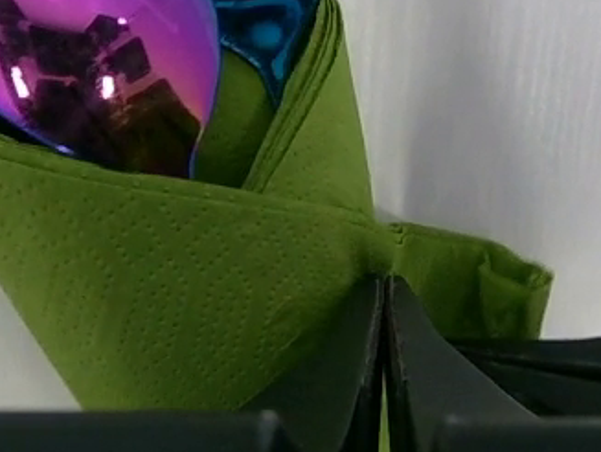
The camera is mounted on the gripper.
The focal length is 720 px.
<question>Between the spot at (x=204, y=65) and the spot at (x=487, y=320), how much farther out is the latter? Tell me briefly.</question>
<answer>Around 5.2 cm, I think.</answer>
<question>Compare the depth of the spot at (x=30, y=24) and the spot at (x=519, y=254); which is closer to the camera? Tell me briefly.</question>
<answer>Closer: the spot at (x=30, y=24)</answer>
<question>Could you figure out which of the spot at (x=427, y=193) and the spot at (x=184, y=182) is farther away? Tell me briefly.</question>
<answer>The spot at (x=427, y=193) lies farther out.</answer>
